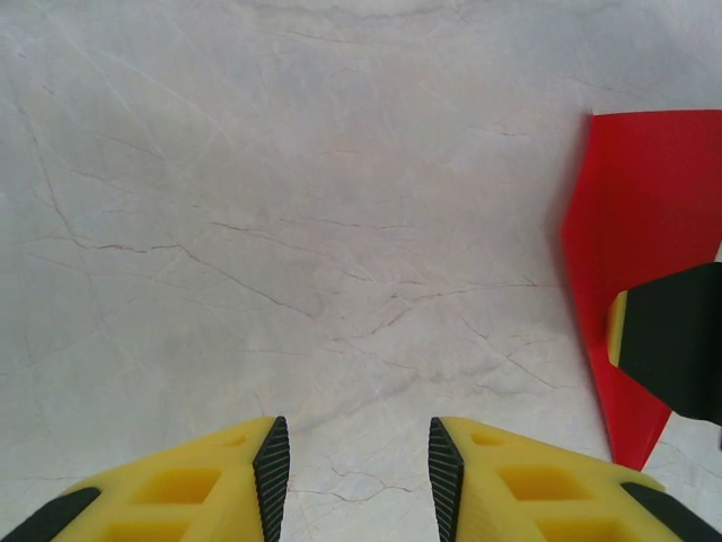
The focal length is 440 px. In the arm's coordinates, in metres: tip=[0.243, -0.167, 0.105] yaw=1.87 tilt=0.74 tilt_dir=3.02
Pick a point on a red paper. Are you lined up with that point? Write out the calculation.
Red paper: at (643, 223)
Going straight down, the gripper lands at: (278, 406)
Error right in the picture: about 0.181 m
Error up in the picture: about 0.087 m
Picture right, in the arm's axes = (cos(yaw), sin(yaw)) = (cos(1.87), sin(1.87)) = (-0.295, 0.956)
Picture up, in the arm's axes = (-sin(yaw), cos(yaw)) = (-0.956, -0.295)
Move = error right * picture right + error up * picture up = 0.181 * (-0.295, 0.956) + 0.087 * (-0.956, -0.295) = (-0.137, 0.147) m
Goal = tip + move = (0.243, -0.167) + (-0.137, 0.147) = (0.106, -0.020) m
Length of the move = sqrt((-0.137)^2 + 0.147^2) = 0.201 m
Lined up (within 0.02 m)? 0.201 >= 0.02, so no
